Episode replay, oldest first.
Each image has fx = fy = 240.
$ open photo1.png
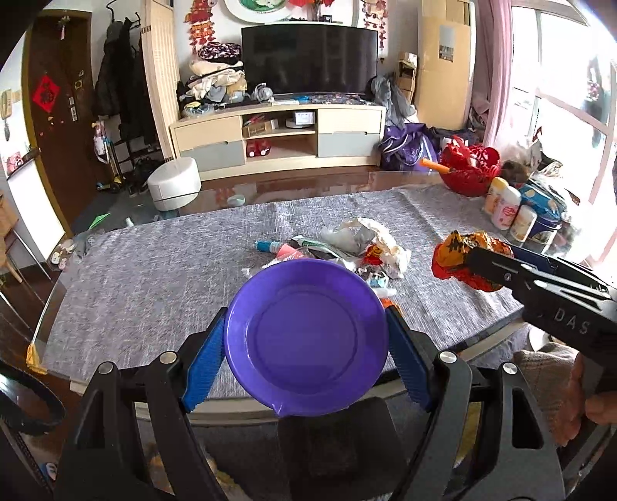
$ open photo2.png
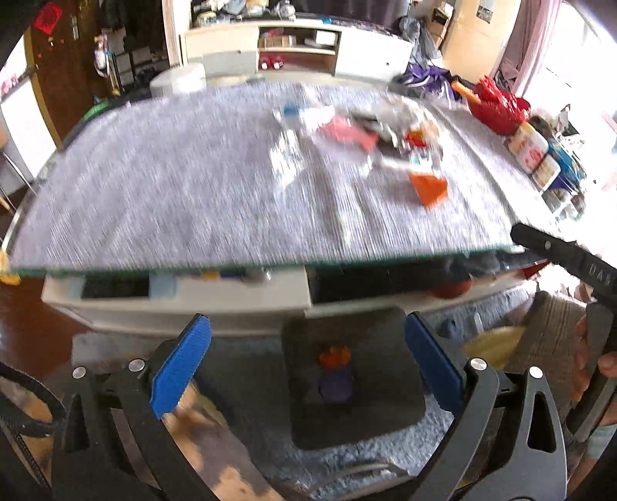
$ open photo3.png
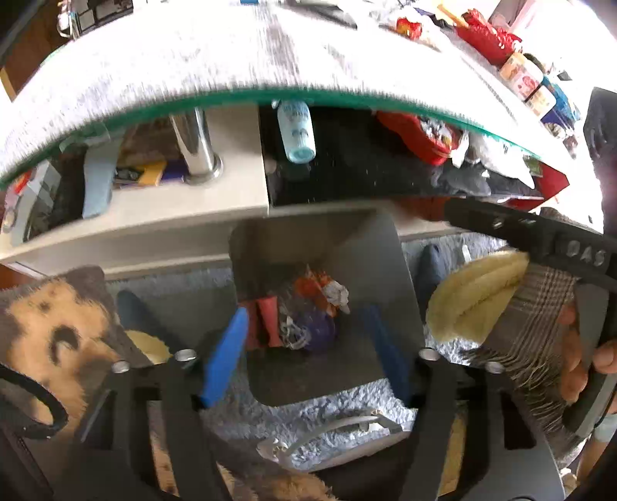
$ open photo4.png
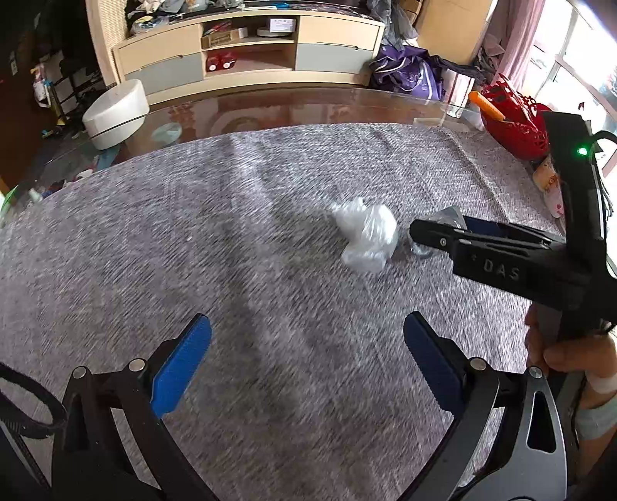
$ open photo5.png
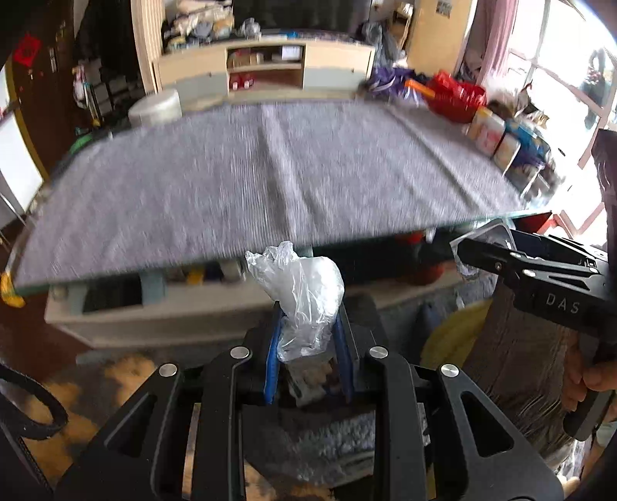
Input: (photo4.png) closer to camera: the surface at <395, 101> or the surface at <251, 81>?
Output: the surface at <395, 101>
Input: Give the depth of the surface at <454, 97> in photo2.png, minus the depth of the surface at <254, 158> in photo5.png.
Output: 92.7 cm
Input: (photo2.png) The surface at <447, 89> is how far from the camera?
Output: 120.9 cm
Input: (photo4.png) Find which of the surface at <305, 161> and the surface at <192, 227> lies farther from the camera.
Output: the surface at <305, 161>
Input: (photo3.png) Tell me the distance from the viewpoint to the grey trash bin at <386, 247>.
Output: 26.8 cm
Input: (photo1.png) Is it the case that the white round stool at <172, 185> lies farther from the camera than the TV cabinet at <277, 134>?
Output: no
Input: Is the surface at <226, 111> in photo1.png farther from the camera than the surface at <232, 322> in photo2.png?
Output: yes
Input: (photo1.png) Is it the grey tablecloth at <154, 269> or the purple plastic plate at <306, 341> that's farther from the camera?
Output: the grey tablecloth
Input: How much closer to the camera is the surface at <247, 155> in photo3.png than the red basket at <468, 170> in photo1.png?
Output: 21.8 cm
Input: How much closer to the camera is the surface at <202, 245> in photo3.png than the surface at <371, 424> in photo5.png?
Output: 9.6 cm
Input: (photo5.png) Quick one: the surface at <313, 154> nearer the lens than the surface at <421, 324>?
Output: yes
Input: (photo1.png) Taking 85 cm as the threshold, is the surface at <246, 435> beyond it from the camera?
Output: no
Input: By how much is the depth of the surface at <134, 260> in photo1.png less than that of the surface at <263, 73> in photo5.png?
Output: 98.4 cm
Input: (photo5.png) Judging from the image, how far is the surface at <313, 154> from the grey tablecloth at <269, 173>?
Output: 8.1 cm
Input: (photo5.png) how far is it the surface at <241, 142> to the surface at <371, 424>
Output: 65.5 cm
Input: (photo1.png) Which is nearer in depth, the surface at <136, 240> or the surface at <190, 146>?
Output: the surface at <136, 240>
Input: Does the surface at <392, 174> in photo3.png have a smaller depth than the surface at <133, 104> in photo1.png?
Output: yes
